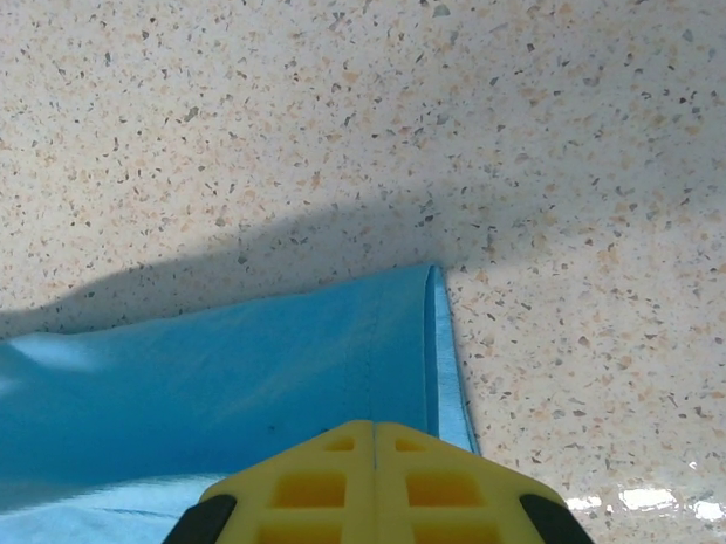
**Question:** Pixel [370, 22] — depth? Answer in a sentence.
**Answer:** The depth is 16 centimetres.

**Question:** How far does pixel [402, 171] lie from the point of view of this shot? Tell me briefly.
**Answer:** Approximately 16 centimetres.

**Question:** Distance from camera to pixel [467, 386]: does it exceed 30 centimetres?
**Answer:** no

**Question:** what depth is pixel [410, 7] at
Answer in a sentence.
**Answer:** I'd estimate 15 centimetres.

